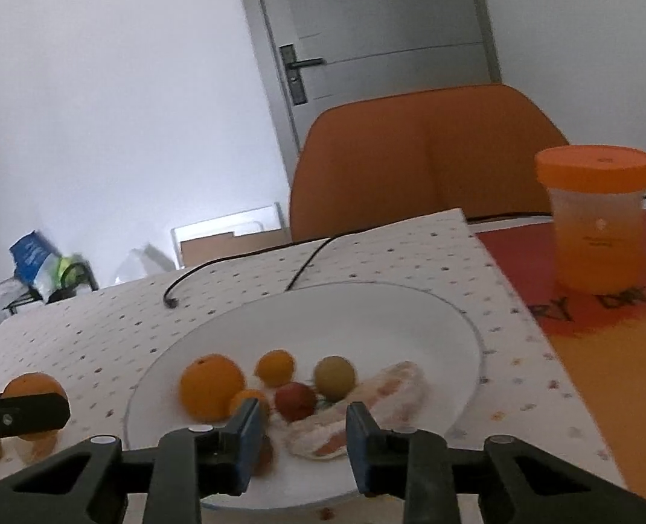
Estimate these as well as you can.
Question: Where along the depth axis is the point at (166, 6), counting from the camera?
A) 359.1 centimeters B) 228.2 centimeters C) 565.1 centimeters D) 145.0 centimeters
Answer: D) 145.0 centimeters

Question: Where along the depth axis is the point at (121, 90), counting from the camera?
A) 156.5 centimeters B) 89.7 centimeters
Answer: A) 156.5 centimeters

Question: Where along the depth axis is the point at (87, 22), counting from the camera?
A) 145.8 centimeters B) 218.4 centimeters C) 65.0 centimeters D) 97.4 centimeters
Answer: A) 145.8 centimeters

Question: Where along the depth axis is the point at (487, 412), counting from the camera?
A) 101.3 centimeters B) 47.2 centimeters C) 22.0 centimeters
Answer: C) 22.0 centimeters

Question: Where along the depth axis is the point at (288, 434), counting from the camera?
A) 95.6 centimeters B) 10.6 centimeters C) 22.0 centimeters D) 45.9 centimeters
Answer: C) 22.0 centimeters

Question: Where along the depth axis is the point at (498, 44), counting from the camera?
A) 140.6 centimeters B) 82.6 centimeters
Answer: A) 140.6 centimeters

